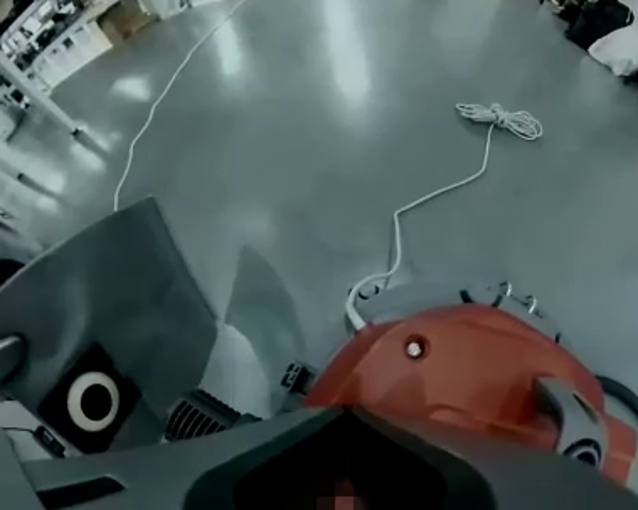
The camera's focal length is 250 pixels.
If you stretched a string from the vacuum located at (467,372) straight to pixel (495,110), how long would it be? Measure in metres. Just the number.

0.89

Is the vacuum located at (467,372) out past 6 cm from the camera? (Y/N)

Y

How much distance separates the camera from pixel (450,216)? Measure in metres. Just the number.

0.58

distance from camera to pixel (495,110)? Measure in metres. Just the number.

0.65

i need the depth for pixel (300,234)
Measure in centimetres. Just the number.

62

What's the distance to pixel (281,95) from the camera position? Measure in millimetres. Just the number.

825

